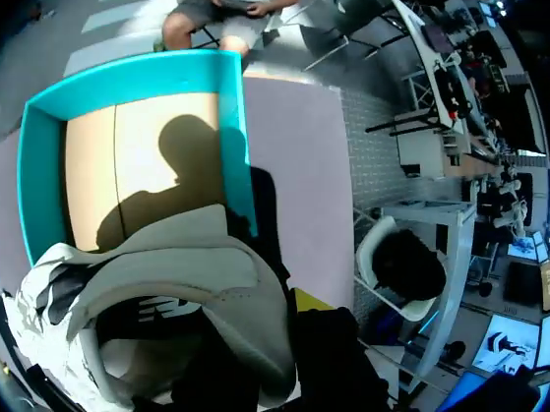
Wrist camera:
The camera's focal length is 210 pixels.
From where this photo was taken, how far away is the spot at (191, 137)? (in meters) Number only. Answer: 0.348
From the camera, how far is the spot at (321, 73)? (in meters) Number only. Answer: 1.383
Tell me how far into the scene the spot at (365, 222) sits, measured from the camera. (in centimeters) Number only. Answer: 162.2
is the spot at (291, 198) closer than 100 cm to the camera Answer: yes
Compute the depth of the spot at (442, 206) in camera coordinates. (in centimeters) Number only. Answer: 129.6
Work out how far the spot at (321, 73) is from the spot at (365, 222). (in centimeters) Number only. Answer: 128.9
